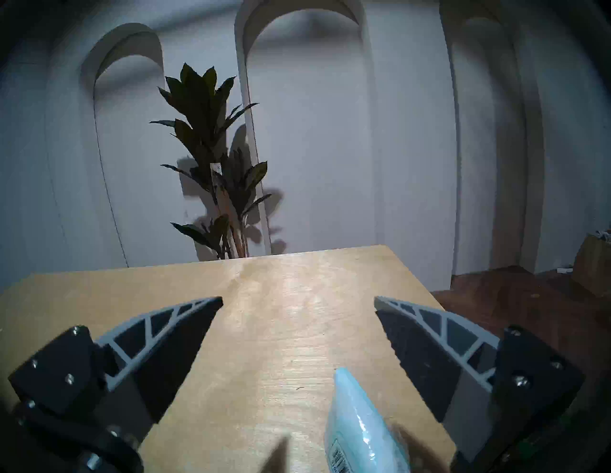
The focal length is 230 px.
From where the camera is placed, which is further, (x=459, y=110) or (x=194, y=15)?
(x=459, y=110)

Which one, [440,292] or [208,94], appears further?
[440,292]

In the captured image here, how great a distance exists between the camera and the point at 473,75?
1372 mm

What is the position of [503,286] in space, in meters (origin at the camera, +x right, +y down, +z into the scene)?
(1.493, 0.377, 1.484)

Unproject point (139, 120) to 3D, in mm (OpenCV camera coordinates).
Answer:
(-1191, -854, 1542)

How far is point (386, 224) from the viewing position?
1.50 metres

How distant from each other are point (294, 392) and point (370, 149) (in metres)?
1.61

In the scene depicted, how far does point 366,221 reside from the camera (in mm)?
1687

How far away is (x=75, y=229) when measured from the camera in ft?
5.24

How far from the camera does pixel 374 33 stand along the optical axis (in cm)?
118.9

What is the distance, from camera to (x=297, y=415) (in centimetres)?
18.1

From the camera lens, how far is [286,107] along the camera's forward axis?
4.937 feet

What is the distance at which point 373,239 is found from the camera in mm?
1723

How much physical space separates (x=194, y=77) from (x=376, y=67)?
101.0 cm

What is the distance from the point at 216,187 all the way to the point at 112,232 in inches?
45.72

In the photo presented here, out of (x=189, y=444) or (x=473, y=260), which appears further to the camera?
(x=473, y=260)

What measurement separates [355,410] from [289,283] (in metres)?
0.29
